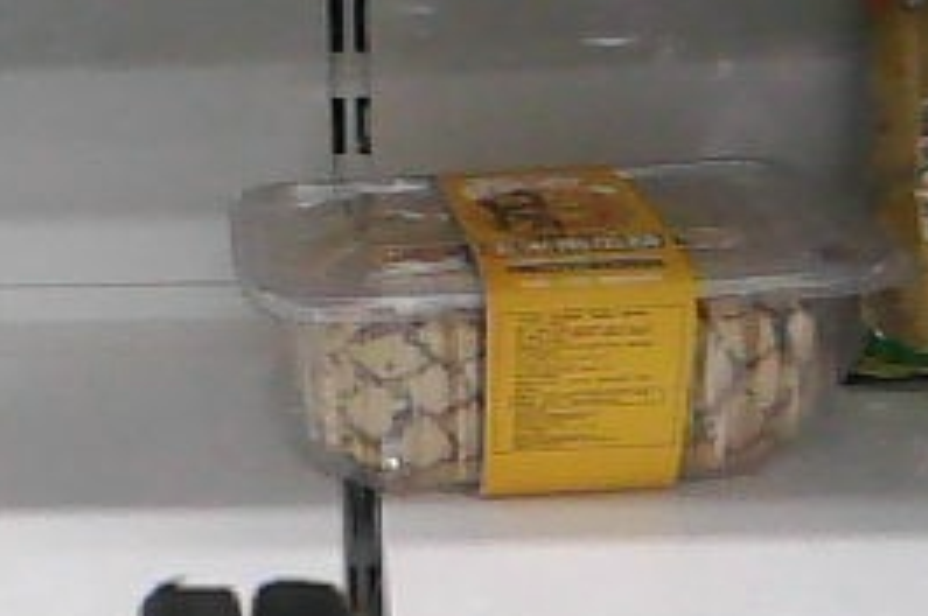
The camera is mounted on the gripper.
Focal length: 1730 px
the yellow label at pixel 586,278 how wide 2.8 in
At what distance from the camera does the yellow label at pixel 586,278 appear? 23.7 in
